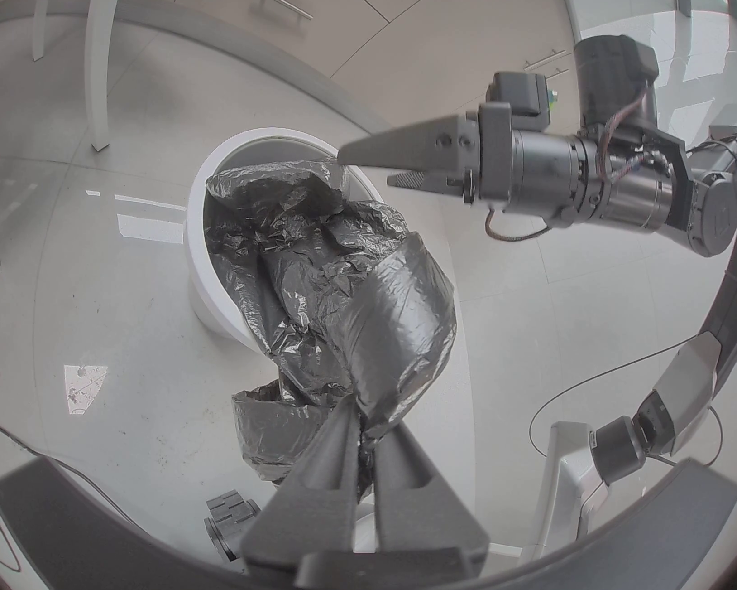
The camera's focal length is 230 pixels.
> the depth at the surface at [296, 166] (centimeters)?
Approximately 14.2 centimeters.
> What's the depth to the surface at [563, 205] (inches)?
Approximately 4.4 inches.
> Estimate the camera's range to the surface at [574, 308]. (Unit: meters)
Approximately 0.717 meters.
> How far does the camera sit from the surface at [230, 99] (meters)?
Approximately 0.382 meters.
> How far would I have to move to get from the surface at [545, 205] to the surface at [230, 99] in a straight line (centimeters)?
Approximately 63.9 centimeters.
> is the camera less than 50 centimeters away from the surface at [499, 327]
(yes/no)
No.
